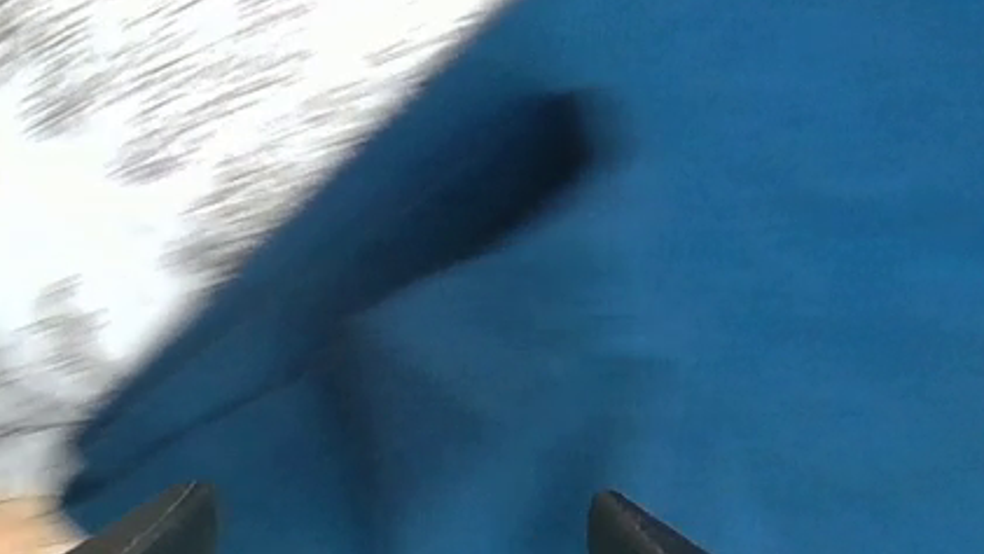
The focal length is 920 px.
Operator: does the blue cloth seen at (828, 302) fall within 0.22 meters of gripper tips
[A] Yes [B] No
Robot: A
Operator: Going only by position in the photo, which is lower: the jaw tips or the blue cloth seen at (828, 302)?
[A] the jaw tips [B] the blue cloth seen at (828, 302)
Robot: A
